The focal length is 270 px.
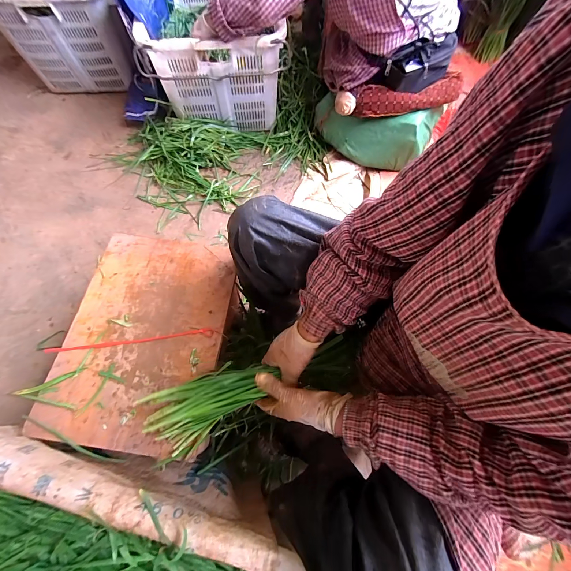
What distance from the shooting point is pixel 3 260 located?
825mm

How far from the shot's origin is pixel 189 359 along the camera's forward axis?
536 millimetres

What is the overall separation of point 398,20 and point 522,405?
0.94 meters

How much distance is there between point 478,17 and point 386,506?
1827mm

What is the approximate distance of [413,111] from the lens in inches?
34.99

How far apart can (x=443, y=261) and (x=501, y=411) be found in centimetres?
14.2

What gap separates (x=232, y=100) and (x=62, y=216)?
69.8 cm

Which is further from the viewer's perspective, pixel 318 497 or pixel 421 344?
pixel 318 497

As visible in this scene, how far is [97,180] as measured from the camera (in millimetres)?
966

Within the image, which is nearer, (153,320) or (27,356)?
(153,320)

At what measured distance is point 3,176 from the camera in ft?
3.04

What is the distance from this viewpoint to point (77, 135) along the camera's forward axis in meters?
1.02

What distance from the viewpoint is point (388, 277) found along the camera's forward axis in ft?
1.25

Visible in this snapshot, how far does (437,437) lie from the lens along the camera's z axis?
0.31 metres

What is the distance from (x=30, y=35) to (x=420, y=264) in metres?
1.37

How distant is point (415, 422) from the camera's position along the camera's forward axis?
326mm

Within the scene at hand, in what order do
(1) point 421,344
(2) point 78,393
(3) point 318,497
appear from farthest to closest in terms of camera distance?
1. (2) point 78,393
2. (3) point 318,497
3. (1) point 421,344

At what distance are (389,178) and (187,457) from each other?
3.420 ft

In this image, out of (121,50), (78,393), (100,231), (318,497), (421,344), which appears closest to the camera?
(421,344)

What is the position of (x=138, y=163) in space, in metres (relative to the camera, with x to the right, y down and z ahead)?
(-0.536, -0.444, 0.984)

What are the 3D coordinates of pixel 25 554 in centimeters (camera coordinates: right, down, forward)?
(-38.9, 40.2, 40.4)

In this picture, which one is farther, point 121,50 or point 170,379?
point 121,50

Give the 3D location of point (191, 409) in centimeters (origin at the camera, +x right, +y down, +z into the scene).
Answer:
(-15.6, 20.6, 45.1)
